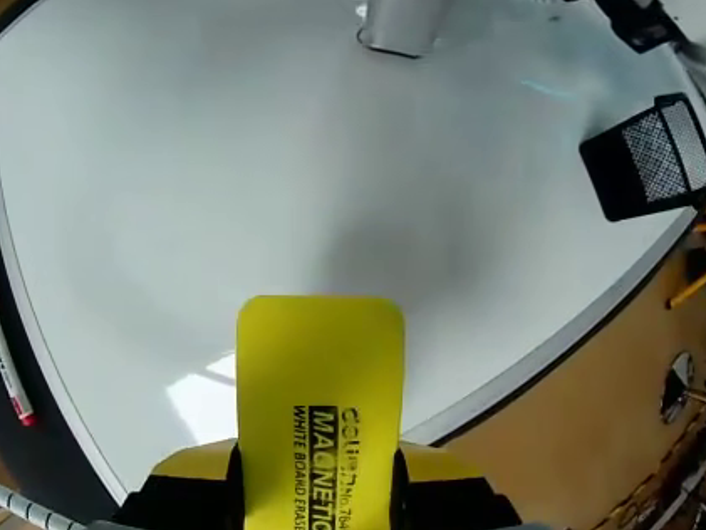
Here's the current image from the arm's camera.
Along the camera's viewing axis, the flat yellow rectangular eraser seen at [321, 388] is 0.09 metres out.
Checking pixel [44, 324] against pixel [577, 76], the one with less depth is pixel [44, 324].
The range from the camera to pixel [285, 398] is 0.09 metres.
Straight-line distance, pixel [153, 205] to the flat yellow rectangular eraser seen at [321, 388]: 0.18 metres.
The camera sees pixel [505, 109] at a depth of 0.24 metres.
The Euclidean distance from pixel [577, 76] to pixel [399, 89] measures 0.19 metres.
